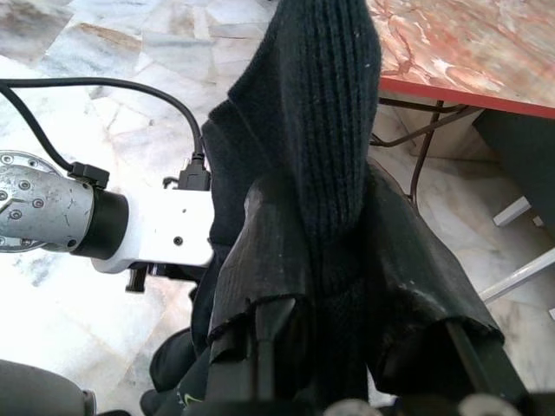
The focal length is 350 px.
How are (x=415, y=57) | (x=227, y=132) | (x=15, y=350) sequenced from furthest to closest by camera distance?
(x=15, y=350) → (x=415, y=57) → (x=227, y=132)

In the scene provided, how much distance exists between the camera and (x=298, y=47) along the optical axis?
2.43 inches

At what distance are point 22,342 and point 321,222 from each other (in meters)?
0.950

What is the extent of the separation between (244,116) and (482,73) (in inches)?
24.21

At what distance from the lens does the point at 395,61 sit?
517 mm

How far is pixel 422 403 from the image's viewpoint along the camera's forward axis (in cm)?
6.5

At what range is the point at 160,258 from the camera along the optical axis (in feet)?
0.851

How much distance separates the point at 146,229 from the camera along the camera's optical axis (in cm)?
26.6

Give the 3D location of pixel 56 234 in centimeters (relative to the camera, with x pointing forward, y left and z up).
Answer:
(24.0, 15.5, -2.0)

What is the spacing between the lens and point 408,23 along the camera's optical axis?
2.039 feet

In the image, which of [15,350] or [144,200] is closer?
[144,200]

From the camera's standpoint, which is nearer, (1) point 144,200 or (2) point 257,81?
(2) point 257,81

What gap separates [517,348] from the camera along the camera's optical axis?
104.8 centimetres

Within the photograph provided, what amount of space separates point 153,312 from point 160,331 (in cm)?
5.0

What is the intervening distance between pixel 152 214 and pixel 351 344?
0.229 m

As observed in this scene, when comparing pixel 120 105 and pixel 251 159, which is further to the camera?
pixel 120 105

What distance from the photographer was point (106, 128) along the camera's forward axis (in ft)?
3.735

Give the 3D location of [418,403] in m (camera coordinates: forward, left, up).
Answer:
(0.065, -0.026, -0.037)

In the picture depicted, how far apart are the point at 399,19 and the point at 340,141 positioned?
0.678 metres

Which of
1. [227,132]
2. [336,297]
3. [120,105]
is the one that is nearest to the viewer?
[336,297]

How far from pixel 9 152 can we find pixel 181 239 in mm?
125

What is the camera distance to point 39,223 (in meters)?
0.230

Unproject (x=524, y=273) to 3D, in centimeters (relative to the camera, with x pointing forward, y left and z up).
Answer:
(63.2, -44.4, -12.4)
